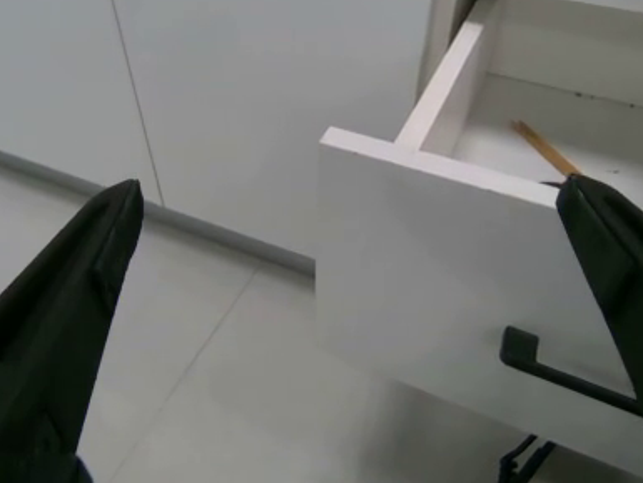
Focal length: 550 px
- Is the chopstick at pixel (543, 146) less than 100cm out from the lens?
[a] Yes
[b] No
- a
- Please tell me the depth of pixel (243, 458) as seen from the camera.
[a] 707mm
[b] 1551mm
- a
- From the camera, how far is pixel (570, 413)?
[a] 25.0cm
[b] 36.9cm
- b
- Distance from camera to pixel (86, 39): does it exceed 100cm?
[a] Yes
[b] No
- b
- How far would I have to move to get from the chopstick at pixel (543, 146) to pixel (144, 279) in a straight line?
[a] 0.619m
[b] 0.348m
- a
